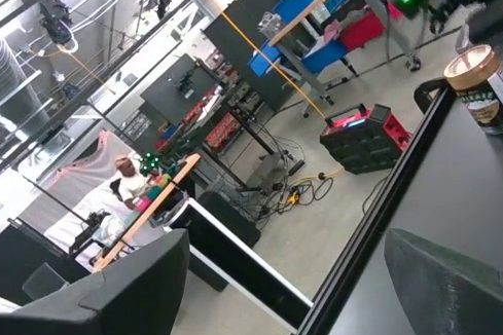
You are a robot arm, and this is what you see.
To reach the tan-topped jar @ (x=475, y=73), how far do I go left or right, up or down, forward or back? -> Right: 26.0 centimeters, up: 4.4 centimeters, forward: 33.9 centimeters
